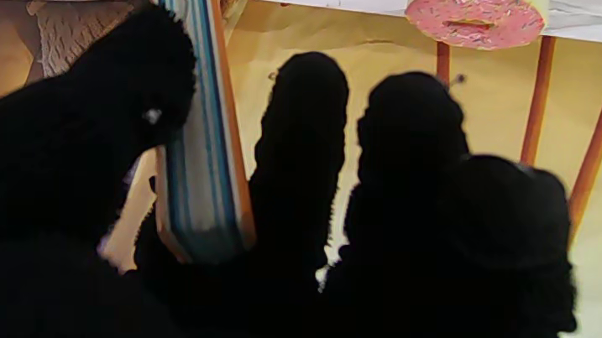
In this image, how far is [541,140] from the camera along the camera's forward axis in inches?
17.34

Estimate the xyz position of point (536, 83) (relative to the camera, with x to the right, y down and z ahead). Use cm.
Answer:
(20.9, -7.9, 45.4)

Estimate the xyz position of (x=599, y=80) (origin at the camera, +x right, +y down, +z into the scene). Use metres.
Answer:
(0.256, -0.079, 0.447)

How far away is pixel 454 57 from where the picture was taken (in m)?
0.471

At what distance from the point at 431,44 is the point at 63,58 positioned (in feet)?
1.549

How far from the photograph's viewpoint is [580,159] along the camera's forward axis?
1.418ft

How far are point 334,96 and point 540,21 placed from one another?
0.296m

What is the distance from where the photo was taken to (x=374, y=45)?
0.490 m

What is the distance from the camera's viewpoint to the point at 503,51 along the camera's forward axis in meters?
0.464

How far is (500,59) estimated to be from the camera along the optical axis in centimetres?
46.3

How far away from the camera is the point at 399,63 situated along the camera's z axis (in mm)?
478

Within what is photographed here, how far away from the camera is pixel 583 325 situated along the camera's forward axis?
1.317ft

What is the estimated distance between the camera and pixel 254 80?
508 millimetres

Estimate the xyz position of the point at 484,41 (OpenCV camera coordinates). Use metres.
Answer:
(0.140, -0.101, 0.381)
